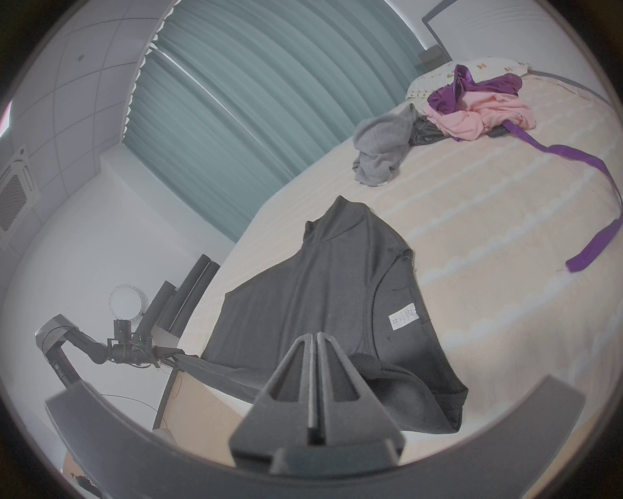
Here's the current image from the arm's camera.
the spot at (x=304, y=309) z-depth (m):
0.28
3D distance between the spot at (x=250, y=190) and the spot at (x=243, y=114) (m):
0.83
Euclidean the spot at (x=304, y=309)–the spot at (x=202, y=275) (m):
2.33
